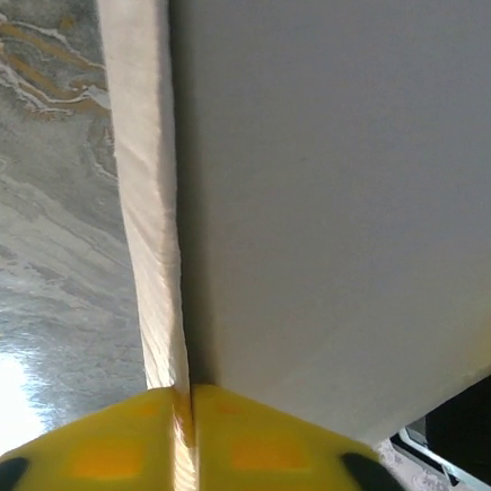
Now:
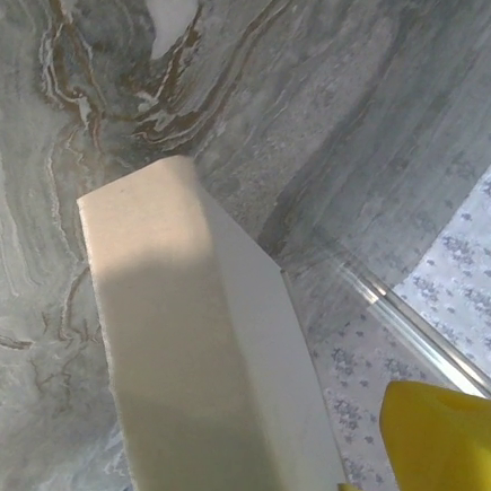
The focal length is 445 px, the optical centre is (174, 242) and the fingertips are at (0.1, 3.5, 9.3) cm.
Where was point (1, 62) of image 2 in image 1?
out of view
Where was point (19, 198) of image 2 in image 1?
[91, 211]
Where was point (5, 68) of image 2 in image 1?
out of view
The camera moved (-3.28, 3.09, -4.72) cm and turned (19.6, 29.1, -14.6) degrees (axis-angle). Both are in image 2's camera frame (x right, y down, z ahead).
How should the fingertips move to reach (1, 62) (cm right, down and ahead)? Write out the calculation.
In image 1: out of view, so can't triangulate
Depth ≈ 11.0 cm
Right of the camera = (x − centre x) × depth ÷ focal length = (1 − 174) × 11.0 ÷ 445 = -4.3 cm
Down from the camera = (y − centre y) × depth ÷ focal length = (62 − 242) × 11.0 ÷ 445 = -4.4 cm
Offset = (right, down, depth) − fingertips = (-4.3, -4.4, 11.0) − (0.1, 3.5, 9.3) = (-4.4, -7.9, 1.7) cm
Is that point where the fingertips would close? no
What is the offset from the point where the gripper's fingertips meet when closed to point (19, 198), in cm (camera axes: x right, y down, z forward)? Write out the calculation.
In image 1: (91, 211)
Lens distortion: small
Without the rotation = (91, 211) rotated by (-19.6, -29.1, 14.6) degrees = (-210, 319)
Parallax in x = -210 − 19 = -229 px
Pixels from centre = -210 − 174 = -384 px
Depth = (focal length × move right − pixels from centre × move ahead) ÷ parallax = (445 × (-3.28) − (-384) × (-4.72)) ÷ (-229) = (-1459.6 − 1812.48) ÷ (-229) = -3272.08 ÷ (-229) = 14.3 cm
Right of the camera = (x − centre x) × depth ÷ focal length = (19 − 174) × 14.3 ÷ 445 = -5.0 cm
Down from the camera = (y − centre y) × depth ÷ focal length = (198 − 242) × 14.3 ÷ 445 = -1.4 cm
Offset = (right, down, depth) − fingertips = (-5.0, -1.4, 14.3) − (0.1, 3.5, 9.3) = (-5.1, -4.9, 5.0) cm
Is that point where the fingertips would close? no
